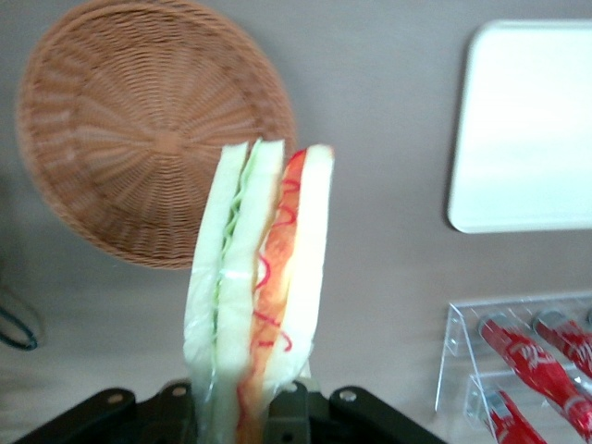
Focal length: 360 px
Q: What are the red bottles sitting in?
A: The red bottles are in a clear, see-through container.
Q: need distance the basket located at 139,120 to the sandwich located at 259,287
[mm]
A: 378 millimetres.
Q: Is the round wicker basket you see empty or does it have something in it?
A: The wicker basket is empty.
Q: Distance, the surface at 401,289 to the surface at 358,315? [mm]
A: 77 millimetres.
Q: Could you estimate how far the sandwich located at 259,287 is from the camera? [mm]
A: 118 millimetres.
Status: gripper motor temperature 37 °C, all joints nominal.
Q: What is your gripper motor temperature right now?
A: My gripper motor temperature is 37 °C.
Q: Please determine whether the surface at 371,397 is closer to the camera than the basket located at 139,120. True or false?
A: True.
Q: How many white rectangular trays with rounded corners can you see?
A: One
